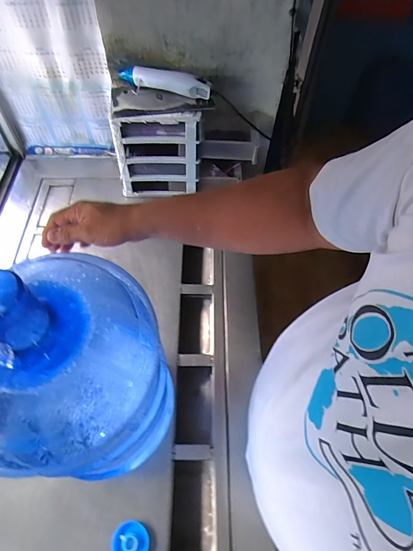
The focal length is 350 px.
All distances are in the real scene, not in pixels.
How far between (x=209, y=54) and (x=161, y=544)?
0.982m

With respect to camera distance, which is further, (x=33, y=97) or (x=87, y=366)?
(x=33, y=97)

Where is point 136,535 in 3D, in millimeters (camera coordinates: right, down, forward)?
(-116, 430, 592)

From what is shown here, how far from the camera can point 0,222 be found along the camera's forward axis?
3.078 ft

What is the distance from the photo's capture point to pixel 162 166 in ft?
2.941

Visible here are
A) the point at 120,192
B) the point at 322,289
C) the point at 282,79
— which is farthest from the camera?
the point at 322,289

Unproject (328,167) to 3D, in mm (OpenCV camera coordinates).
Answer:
(123, -110, 354)

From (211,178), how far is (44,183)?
495 mm

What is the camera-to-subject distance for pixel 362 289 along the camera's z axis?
0.264 m

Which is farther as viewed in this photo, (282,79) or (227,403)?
(282,79)

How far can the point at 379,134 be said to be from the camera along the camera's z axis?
6.325 ft

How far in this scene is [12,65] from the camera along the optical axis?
2.749 feet

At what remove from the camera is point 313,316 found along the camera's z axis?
41.5 centimetres

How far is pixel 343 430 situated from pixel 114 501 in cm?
53.0

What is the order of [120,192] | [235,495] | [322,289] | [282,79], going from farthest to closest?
[322,289] > [120,192] > [282,79] > [235,495]

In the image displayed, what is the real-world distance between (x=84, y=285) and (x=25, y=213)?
0.678 meters

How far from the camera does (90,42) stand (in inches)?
31.26

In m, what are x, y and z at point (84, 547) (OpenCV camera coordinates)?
(-0.201, 0.446, 0.584)

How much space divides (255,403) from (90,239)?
0.275 metres

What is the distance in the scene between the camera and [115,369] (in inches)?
15.73

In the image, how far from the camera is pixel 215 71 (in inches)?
32.59

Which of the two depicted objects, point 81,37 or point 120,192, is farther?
point 120,192

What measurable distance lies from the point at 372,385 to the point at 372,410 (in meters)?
0.017
